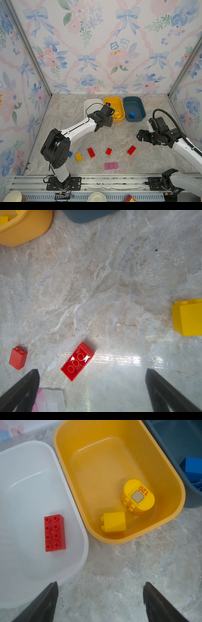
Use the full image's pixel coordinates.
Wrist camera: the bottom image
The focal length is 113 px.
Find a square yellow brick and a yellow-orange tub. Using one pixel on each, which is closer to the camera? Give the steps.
Square yellow brick: pixel (113, 523), depth: about 19.9 cm
Yellow-orange tub: pixel (115, 455), depth: about 26.7 cm
Comparison: 19.9 < 26.7
Closer to the camera: square yellow brick
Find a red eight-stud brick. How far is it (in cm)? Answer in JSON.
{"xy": [55, 533], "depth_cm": 21.4}
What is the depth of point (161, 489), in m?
0.212
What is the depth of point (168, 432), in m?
0.273
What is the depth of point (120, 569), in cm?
21.4
